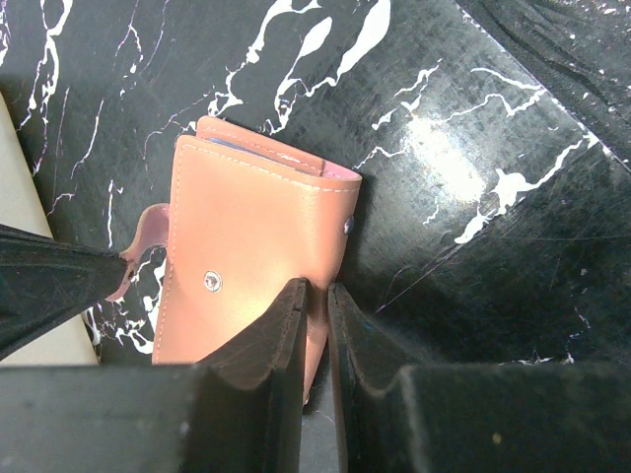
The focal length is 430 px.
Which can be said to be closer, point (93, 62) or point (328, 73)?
point (328, 73)

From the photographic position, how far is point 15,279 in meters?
0.13

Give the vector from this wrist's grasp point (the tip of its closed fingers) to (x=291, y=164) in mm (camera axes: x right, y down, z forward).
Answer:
(-9, -44, 0)

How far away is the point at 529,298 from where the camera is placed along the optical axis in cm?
11.9

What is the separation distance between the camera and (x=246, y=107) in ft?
0.53

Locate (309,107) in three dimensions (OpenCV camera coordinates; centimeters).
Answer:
(-0.2, -4.4, 14.7)

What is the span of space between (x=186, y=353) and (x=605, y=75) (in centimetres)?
17.3

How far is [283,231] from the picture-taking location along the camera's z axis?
0.14 meters

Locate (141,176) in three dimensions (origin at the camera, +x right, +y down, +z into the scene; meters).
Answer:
(-0.082, -0.028, 0.202)

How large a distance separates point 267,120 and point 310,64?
0.03m

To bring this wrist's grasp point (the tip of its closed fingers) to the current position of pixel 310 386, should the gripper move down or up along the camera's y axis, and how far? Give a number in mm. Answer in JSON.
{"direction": "down", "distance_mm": 39}

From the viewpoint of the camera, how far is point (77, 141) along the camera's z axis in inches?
8.90

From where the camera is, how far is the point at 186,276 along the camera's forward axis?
171 mm

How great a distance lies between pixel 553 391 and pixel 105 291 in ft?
0.51

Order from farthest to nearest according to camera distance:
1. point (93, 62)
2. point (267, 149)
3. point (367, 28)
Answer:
point (93, 62) → point (267, 149) → point (367, 28)

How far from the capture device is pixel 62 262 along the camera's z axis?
0.459ft

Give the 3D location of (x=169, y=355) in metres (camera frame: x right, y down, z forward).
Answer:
(-0.063, 0.051, 0.183)

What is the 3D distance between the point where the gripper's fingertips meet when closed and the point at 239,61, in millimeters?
90

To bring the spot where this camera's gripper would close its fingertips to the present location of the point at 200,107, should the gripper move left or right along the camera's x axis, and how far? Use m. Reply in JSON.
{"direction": "left", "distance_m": 0.047}

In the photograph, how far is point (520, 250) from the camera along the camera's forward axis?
11.8 cm

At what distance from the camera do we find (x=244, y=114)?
163 mm

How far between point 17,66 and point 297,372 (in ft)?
0.84

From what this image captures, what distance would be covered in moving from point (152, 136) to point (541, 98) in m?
0.16

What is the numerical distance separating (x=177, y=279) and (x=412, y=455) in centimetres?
15.3

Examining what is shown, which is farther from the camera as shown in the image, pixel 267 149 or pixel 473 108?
pixel 267 149

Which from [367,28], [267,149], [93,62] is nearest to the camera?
[367,28]

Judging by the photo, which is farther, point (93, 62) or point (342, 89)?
point (93, 62)
